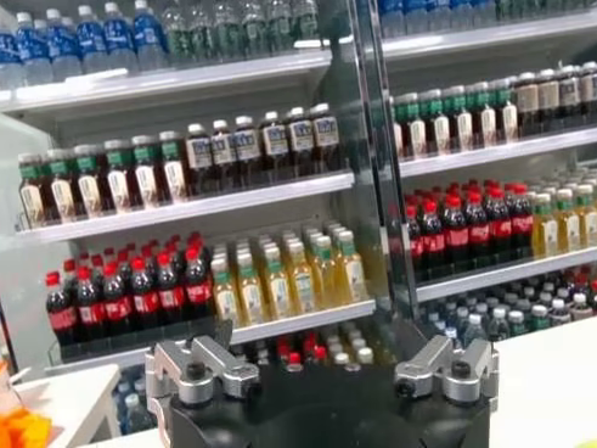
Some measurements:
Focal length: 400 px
Query: Is it the case that the spot at pixel x=474, y=147 is closer to the camera than the spot at pixel x=5, y=319? Answer yes or no.
Result: No
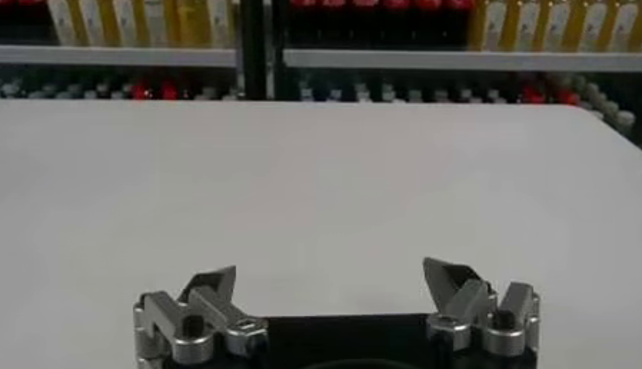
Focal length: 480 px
Query: Is it the case that the spot at pixel x=348, y=120 is closer to the camera than the spot at pixel x=524, y=225? Answer yes or no.
Result: No
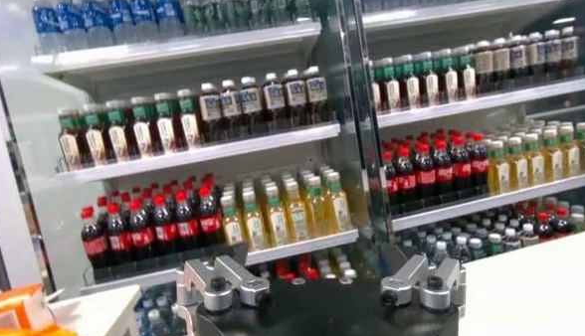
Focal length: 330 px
Query: Is it the case that the spot at pixel x=89, y=293 is closer to the camera than the spot at pixel x=0, y=264? Answer yes or no.
Result: Yes
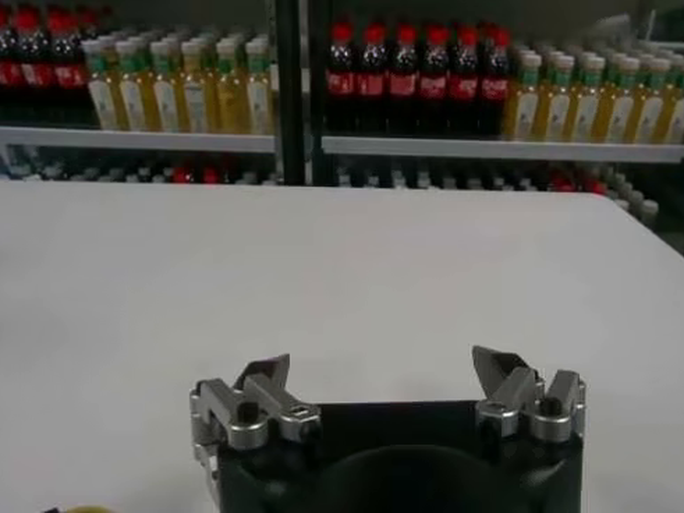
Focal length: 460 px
Query: Is it the case that the spot at pixel x=280, y=285 is closer to the camera than the spot at pixel x=198, y=489? Answer yes or no.
Result: No
